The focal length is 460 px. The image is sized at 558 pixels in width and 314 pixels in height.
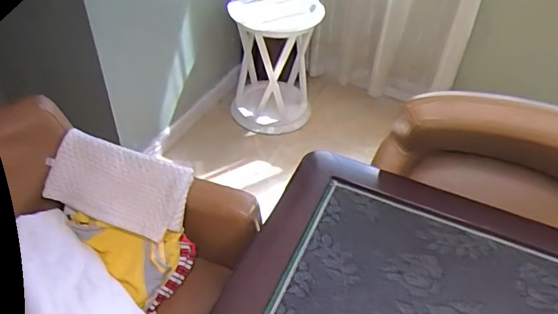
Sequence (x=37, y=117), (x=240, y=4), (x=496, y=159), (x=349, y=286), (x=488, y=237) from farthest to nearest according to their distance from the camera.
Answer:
(x=240, y=4)
(x=496, y=159)
(x=37, y=117)
(x=488, y=237)
(x=349, y=286)

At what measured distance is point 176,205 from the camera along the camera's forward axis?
3.375ft

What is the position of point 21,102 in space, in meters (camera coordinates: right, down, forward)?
(-0.555, -0.118, 0.988)

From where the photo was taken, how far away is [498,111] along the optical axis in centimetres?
86.6

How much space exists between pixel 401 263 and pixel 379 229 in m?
0.084

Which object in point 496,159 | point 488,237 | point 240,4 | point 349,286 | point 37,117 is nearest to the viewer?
point 349,286

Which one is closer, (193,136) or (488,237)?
(488,237)

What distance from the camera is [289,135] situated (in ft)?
6.825

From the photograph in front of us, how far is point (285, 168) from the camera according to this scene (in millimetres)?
2005

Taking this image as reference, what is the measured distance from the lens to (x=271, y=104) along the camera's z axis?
80.51 inches

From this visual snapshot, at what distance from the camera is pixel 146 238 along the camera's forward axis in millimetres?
1015

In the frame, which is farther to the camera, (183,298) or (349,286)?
(183,298)

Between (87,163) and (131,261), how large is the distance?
0.239m

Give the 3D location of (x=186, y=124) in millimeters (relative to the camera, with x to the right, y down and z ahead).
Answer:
(-401, -140, 1988)

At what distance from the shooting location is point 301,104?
2.242 m

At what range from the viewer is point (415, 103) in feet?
3.009

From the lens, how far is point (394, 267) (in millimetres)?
817

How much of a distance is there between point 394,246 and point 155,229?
1.687ft

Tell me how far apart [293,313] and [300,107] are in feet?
5.037

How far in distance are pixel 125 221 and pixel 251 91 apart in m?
1.233

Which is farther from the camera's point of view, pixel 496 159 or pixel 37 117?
pixel 496 159

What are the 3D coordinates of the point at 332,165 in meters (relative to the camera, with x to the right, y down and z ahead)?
(0.118, 0.018, 1.003)

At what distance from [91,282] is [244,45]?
127.5cm
